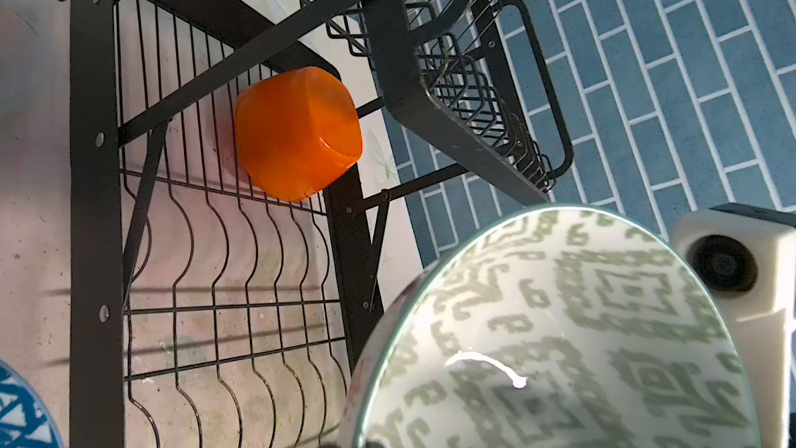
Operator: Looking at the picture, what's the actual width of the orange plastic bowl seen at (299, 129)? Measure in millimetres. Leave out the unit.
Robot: 115
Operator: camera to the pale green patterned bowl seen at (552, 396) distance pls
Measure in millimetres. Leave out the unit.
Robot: 138
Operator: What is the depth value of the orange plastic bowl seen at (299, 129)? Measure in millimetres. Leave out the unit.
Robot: 402
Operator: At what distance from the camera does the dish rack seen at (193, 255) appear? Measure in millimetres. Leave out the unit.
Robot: 374
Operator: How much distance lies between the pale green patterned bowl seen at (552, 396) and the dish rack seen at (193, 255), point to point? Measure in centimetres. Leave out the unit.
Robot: 30
